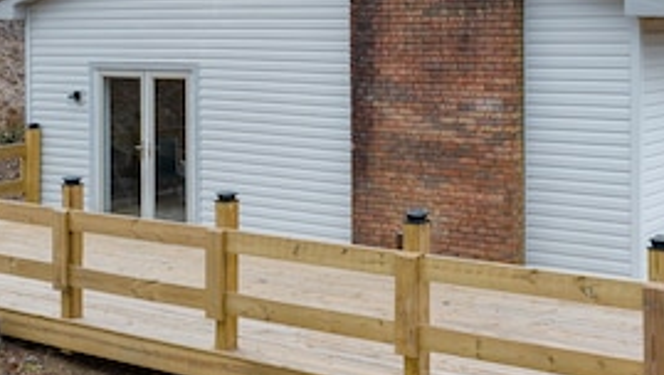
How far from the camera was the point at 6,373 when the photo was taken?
735 cm

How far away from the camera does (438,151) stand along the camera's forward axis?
28.5ft

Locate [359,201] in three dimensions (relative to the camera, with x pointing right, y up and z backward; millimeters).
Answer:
(237, -115, -9261)

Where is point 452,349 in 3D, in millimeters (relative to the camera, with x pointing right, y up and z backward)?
(627, -835, -5595)

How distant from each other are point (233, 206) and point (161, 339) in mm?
1057

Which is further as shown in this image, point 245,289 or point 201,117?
point 201,117

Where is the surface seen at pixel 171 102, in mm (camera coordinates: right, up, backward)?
(-1594, 853, -11077)

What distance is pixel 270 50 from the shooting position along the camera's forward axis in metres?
10.1

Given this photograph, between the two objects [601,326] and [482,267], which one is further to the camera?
[601,326]

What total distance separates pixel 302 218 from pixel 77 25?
11.5 ft

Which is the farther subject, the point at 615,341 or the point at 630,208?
the point at 630,208

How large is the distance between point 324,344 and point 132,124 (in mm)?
5193

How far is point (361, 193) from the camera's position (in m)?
9.24

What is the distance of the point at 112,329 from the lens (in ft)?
23.9

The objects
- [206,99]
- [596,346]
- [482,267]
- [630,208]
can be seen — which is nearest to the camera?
[482,267]

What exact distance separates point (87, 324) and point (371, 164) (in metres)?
2.82

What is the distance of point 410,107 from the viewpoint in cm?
882

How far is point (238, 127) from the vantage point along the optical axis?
34.3ft

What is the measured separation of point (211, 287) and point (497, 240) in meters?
2.66

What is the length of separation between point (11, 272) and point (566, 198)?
409 centimetres

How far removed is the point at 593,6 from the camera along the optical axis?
8029mm

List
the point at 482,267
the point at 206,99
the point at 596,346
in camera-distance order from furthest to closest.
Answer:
the point at 206,99 → the point at 596,346 → the point at 482,267

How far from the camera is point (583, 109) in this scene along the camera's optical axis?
8136mm
